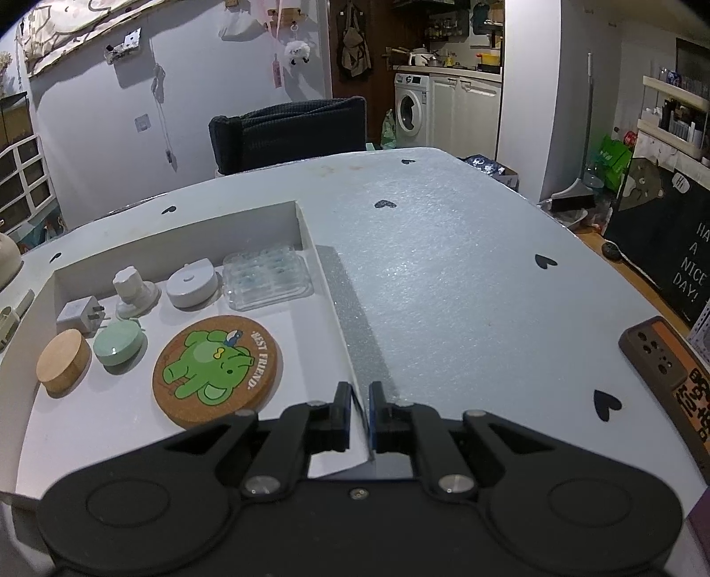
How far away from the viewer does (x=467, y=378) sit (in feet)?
0.685

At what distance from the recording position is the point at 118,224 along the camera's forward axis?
17.77 inches

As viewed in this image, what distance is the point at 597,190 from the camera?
1.266 metres

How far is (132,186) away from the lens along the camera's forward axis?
0.948m

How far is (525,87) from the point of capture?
4.094 feet

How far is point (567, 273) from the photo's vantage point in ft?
0.954

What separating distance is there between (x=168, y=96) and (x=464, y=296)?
3.784ft

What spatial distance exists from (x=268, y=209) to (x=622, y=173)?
5.303 feet

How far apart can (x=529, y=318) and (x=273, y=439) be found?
9.32 inches

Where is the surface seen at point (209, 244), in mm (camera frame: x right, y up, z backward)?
(-158, 66, -313)

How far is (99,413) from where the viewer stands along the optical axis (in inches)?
7.30

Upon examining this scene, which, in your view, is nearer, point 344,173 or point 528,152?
point 344,173

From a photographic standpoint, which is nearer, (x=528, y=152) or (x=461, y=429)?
(x=461, y=429)

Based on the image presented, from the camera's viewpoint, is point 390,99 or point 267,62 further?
point 390,99

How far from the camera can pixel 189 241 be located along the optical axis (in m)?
0.305

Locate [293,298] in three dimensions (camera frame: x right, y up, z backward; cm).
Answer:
(-5.7, 0.8, -27.6)

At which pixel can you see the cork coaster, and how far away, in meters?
(218, 365), 0.211 meters

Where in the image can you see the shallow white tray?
(331, 306)

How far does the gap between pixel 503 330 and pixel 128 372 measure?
0.993ft
